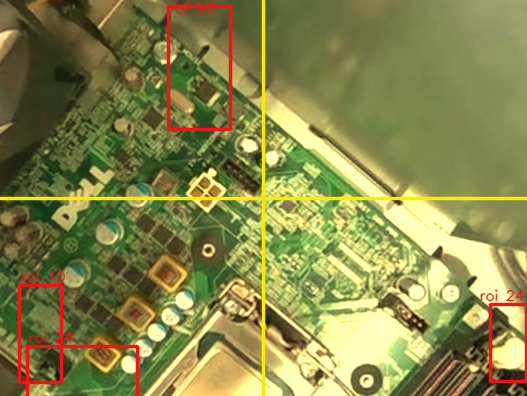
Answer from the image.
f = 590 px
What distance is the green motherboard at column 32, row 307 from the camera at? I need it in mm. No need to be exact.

202 millimeters.

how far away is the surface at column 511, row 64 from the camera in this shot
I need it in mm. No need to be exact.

90 millimeters.

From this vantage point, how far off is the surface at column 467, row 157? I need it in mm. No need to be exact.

135 millimeters.

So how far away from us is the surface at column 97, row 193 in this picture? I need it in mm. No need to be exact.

204 millimeters.

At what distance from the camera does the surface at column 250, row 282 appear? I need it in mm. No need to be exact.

210 millimeters.

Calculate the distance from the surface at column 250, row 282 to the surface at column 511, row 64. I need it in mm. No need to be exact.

136 millimeters.

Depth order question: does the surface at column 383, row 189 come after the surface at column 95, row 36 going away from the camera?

Yes.

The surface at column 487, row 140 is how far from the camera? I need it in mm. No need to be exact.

121 millimeters.

